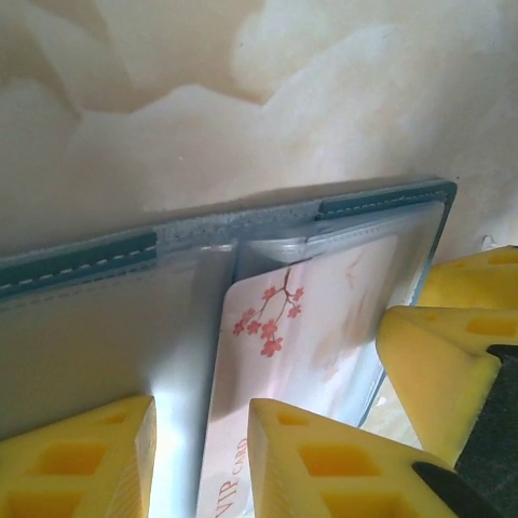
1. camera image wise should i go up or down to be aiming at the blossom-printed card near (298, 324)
up
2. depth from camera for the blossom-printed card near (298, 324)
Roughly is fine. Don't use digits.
one hundred five millimetres
